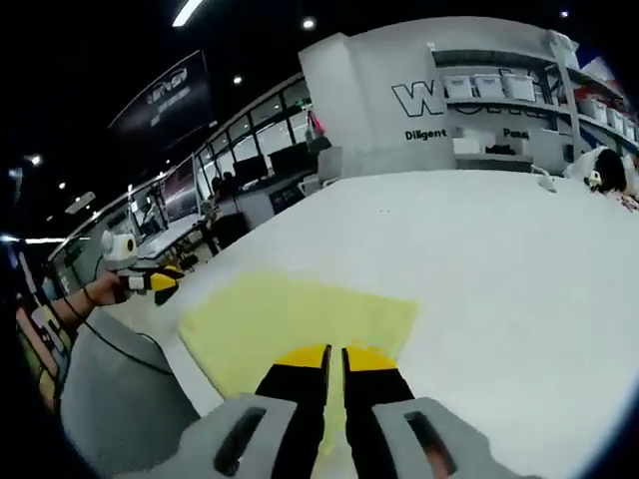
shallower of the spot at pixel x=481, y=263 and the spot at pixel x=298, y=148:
spot at pixel x=481, y=263
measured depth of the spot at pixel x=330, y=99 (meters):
2.22
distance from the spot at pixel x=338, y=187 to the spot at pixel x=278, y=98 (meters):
3.49
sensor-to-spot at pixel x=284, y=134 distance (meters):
3.57
